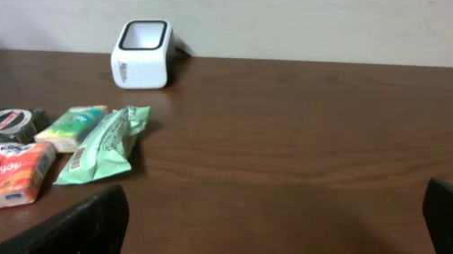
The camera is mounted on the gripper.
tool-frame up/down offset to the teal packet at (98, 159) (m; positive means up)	-0.105
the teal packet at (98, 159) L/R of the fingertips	left
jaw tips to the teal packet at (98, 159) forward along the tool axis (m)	0.174
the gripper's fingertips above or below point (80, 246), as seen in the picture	above
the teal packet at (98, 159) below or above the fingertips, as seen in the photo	above
